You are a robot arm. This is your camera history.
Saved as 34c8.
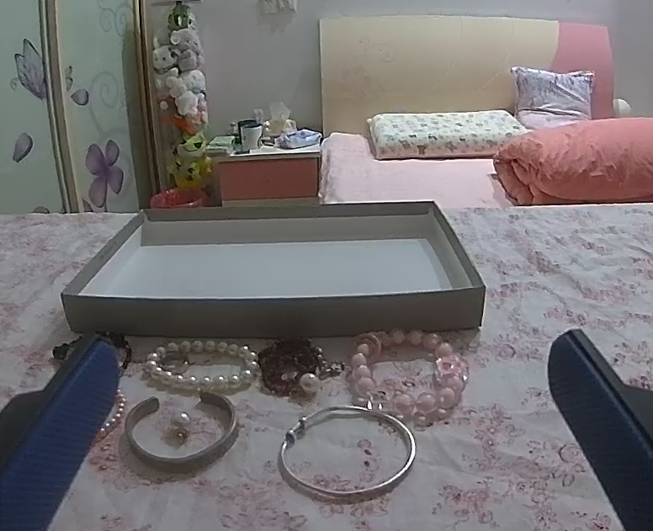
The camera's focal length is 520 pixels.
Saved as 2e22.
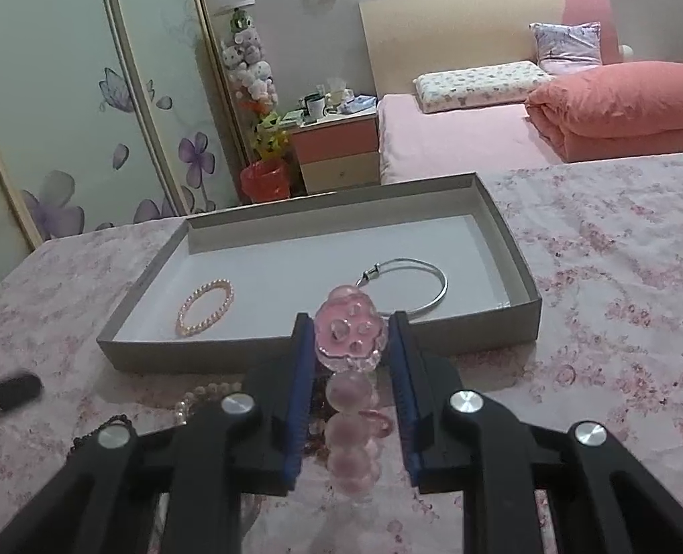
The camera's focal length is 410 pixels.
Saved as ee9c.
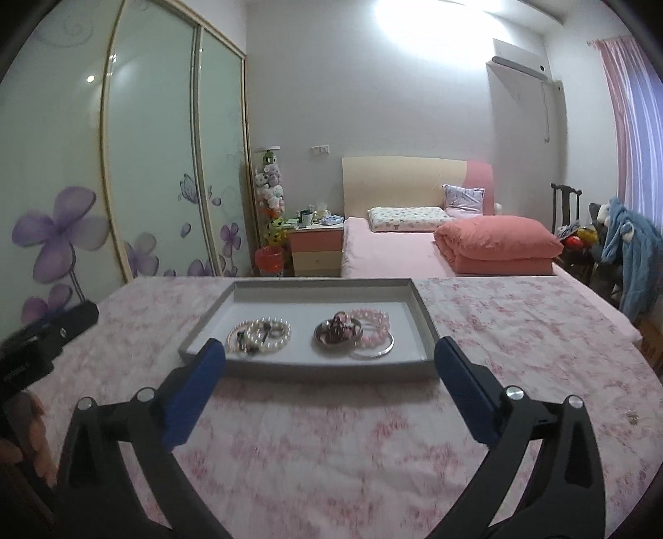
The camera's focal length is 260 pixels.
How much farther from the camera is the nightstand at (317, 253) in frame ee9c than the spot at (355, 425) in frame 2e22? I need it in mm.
2031 mm
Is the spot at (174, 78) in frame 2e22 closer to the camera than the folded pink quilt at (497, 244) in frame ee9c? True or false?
false
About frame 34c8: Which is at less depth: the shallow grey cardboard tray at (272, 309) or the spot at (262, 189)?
the shallow grey cardboard tray at (272, 309)
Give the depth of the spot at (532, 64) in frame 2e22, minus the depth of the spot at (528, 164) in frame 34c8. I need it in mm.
391 mm
